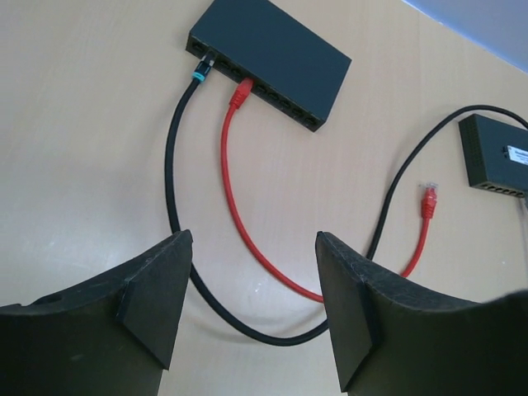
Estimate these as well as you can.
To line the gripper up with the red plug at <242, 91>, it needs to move 0.7 in to the left.
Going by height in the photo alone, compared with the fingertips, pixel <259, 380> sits lower.
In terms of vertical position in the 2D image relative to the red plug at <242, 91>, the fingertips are further down.
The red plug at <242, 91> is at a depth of 12.6 in.
